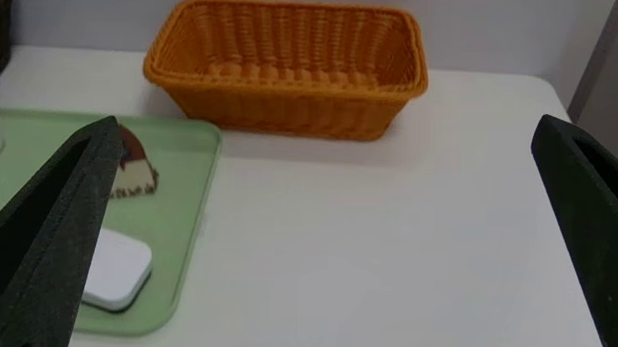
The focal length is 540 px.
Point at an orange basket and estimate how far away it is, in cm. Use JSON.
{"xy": [268, 66], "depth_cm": 69.3}
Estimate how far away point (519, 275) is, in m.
0.46
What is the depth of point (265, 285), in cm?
45.5
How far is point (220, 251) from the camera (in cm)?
48.2
